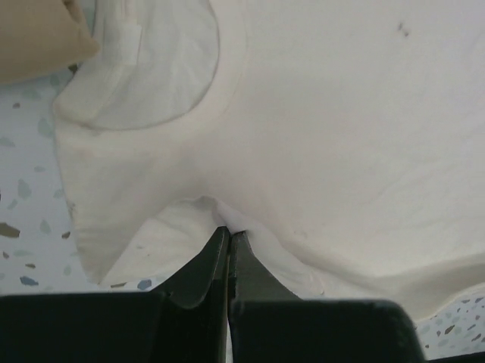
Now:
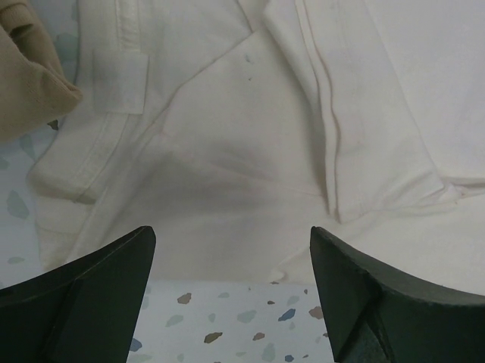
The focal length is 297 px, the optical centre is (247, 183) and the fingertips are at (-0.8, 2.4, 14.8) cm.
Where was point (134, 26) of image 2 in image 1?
[133, 5]
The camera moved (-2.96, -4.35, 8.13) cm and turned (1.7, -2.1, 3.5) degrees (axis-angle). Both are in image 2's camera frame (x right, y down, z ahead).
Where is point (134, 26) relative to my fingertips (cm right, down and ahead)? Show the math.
Match in image 1: (133, 5)
Lens distortion: small
With the camera's turn undone = (133, 5) rotated by (-1.7, 2.1, -3.5) degrees = (137, 26)
Disparity in x = 137 − 134 = 3 px, too small to triangulate
Depth ≈ 15.0 cm
Right of the camera ≈ -5.8 cm
Down from the camera ≈ -8.1 cm
Offset = (right, down, depth) − fingertips = (-5.8, -8.1, 15.0) − (-0.8, 2.4, 14.8) = (-5.0, -10.5, 0.2) cm
Between the fingers? no
